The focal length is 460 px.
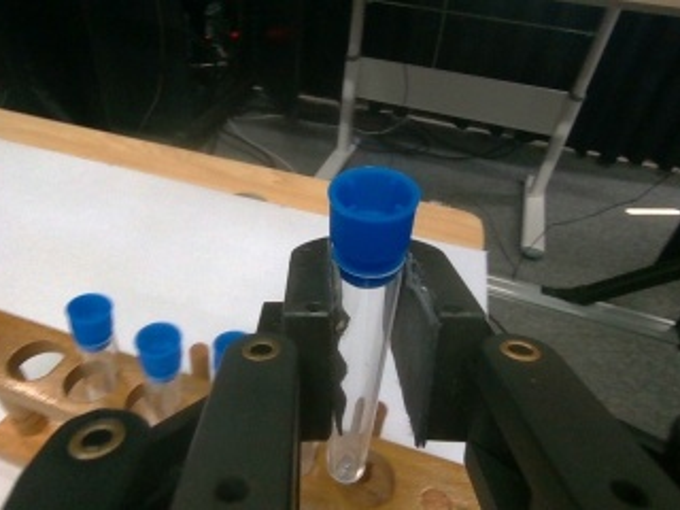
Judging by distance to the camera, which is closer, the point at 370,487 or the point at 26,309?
the point at 370,487

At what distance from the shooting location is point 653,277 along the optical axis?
3.852 ft

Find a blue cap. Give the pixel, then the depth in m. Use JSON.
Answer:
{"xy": [372, 226], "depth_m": 0.068}

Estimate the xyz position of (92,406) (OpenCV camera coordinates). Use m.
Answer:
(-0.100, 0.061, 0.181)

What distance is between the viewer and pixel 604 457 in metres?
0.050

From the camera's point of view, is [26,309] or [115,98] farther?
[115,98]

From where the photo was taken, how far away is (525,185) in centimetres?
176.3

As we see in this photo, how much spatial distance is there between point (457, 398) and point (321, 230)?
0.362m

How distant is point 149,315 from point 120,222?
127mm

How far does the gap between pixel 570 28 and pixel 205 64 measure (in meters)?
1.353

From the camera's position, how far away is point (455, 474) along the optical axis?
0.181 metres

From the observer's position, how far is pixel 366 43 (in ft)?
6.021

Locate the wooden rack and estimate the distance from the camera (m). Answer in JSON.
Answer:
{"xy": [5, 368], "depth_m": 0.190}

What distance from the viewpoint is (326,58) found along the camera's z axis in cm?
209.5

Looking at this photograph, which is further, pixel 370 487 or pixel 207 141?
pixel 207 141

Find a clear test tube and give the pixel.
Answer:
(368, 351)

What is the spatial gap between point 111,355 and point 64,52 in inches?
64.24

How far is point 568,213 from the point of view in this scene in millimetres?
1699

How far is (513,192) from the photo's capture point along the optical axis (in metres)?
1.777

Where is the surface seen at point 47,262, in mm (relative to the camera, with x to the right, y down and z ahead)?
(-238, 6, 364)
